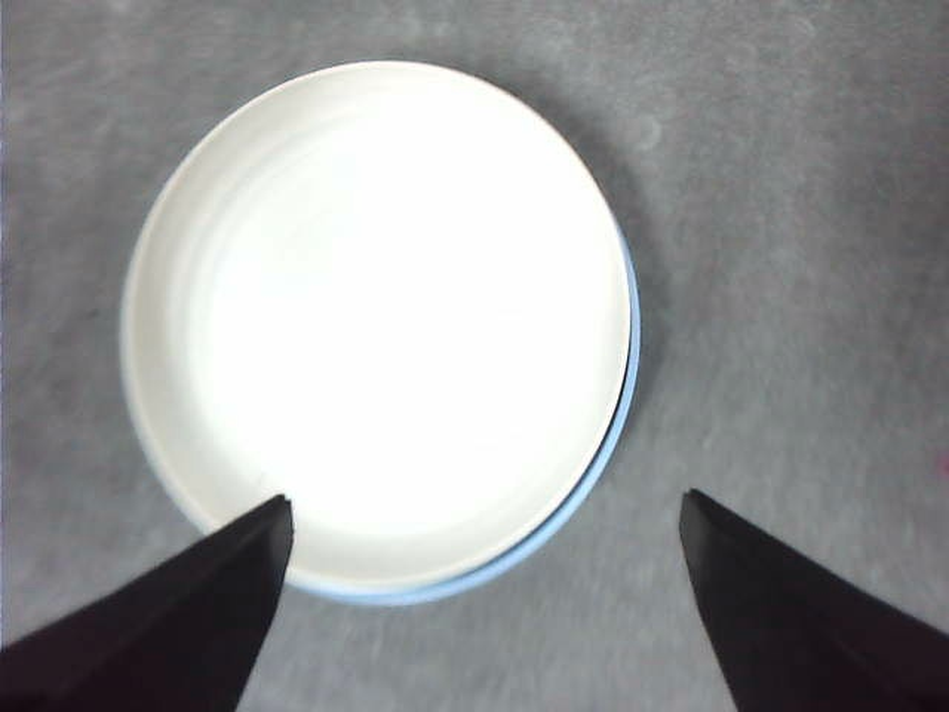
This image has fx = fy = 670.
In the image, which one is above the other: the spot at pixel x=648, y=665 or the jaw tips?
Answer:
the jaw tips
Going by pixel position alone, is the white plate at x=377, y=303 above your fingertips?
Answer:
yes
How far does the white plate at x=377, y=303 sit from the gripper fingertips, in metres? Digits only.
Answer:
0.187
